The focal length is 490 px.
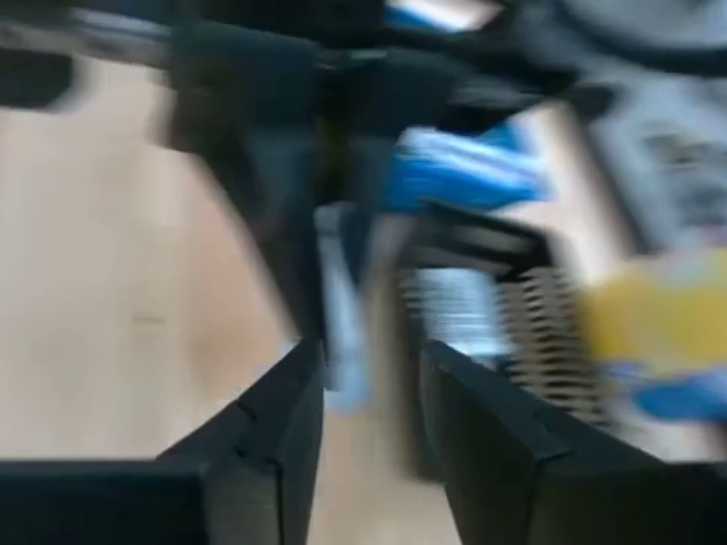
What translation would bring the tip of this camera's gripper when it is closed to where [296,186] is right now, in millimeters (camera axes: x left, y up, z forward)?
(18, 38, 1)

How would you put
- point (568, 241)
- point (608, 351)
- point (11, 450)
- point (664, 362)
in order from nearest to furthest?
point (11, 450) < point (664, 362) < point (608, 351) < point (568, 241)

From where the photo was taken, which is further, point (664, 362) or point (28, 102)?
point (664, 362)

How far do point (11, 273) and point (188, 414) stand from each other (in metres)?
0.10

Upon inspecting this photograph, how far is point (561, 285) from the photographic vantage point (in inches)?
11.77

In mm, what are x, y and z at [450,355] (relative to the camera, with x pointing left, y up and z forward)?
(-17, -16, 98)

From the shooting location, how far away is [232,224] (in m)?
0.26

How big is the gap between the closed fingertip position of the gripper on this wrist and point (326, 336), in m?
0.01

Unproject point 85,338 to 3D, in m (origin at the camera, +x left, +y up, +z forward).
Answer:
(0.118, -0.028, 0.199)

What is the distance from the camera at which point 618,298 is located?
32.3 cm

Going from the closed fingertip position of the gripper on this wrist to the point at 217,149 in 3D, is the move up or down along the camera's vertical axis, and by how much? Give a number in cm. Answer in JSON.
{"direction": "up", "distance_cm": 4.7}

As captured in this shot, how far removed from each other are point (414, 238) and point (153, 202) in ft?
0.44

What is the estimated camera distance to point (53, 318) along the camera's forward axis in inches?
7.70

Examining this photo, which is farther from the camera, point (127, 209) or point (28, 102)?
point (127, 209)

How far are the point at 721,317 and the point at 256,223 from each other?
26.1 cm

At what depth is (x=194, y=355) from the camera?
220 mm

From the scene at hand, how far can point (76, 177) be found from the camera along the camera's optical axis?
229 millimetres

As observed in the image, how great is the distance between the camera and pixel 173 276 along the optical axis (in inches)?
9.13

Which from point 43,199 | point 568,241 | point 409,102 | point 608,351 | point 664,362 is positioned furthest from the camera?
point 568,241

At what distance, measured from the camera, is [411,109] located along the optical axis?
0.432 ft

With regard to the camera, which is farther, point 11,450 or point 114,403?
point 114,403

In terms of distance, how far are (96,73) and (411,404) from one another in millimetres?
248

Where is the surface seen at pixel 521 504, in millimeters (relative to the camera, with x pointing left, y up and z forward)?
(-20, -30, 64)

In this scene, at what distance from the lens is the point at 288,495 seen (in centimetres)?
6.3

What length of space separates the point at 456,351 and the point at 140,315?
0.546 ft

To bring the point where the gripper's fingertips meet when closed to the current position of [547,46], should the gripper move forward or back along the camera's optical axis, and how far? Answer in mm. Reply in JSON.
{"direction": "forward", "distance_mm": 38}

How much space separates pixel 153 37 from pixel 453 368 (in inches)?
3.57
